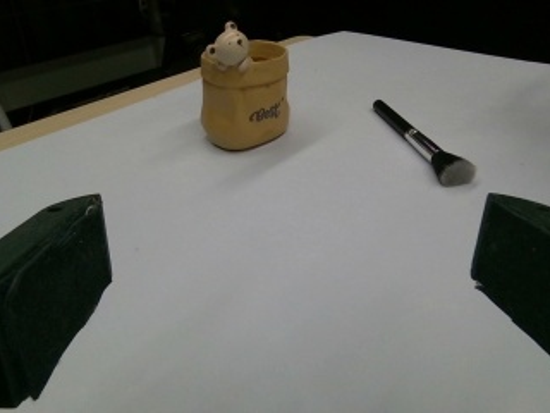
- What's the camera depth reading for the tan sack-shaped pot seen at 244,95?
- about 31.1 centimeters
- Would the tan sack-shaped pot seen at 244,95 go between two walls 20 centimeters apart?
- yes
